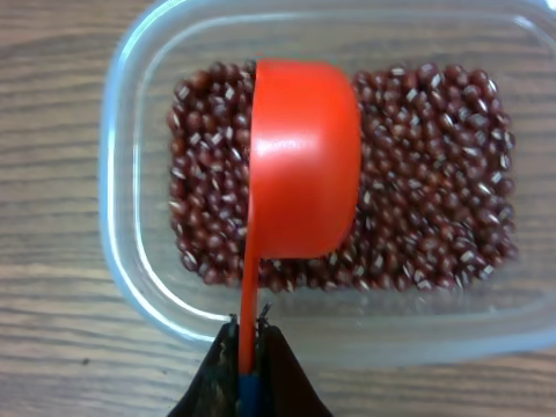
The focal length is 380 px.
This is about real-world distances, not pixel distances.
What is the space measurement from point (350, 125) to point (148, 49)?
67mm

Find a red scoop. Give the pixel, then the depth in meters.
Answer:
[304, 163], 0.098 meters

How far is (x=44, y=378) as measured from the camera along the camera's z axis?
0.17m

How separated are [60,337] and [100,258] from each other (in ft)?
0.14

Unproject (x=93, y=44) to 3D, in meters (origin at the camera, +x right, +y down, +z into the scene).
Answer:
(-0.096, -0.085, 0.189)

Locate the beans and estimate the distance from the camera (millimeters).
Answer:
[425,174], 164 millimeters

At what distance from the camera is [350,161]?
10.2cm

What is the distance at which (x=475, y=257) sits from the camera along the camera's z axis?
14.8 cm

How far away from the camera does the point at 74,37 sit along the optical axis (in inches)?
7.44

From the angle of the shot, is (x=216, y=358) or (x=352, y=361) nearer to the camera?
(x=216, y=358)

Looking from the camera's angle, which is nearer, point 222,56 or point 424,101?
point 424,101

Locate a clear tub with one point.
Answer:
(137, 278)

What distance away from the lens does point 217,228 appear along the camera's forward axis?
15.2 centimetres

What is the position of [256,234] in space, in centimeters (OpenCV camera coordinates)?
(-0.6, 0.7, 10.0)

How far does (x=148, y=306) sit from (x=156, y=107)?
0.324 feet

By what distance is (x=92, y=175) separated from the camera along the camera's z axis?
18.3cm

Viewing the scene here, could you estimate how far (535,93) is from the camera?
0.19m

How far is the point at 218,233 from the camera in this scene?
0.497 feet

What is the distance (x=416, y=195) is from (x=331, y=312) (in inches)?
2.62

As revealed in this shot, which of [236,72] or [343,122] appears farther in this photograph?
[236,72]
